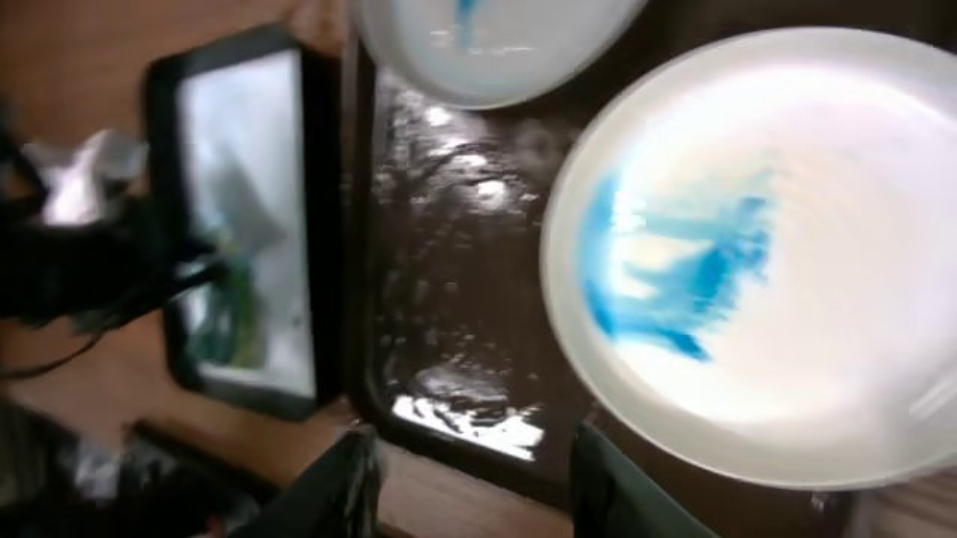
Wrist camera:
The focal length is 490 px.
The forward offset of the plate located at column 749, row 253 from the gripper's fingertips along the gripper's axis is 0.13 m.
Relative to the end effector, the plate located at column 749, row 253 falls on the right.
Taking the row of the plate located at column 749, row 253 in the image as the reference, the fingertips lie below it.
